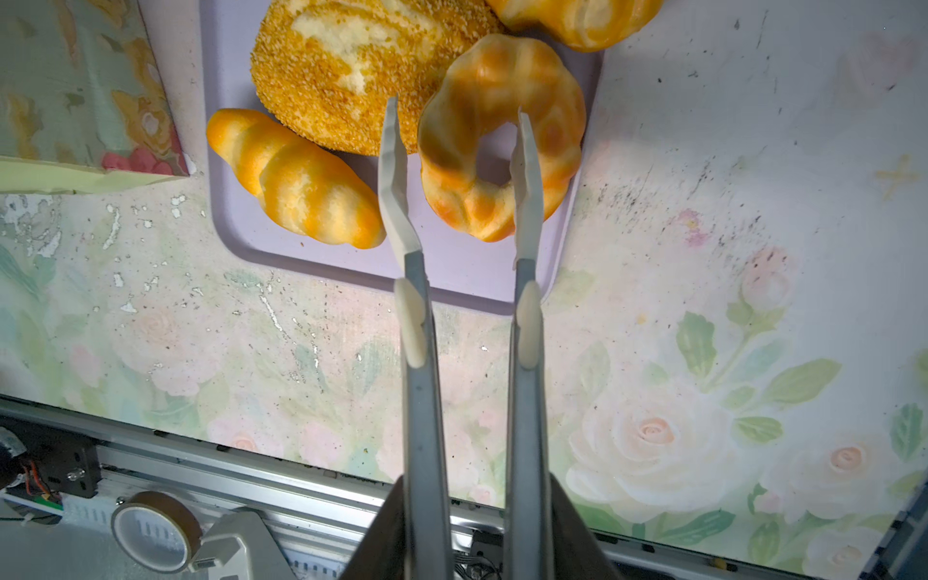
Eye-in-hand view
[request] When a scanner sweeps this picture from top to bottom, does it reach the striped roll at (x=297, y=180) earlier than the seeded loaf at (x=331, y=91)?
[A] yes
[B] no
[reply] [B]
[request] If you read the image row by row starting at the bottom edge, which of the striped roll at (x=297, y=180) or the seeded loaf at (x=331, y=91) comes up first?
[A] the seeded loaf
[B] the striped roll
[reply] [B]
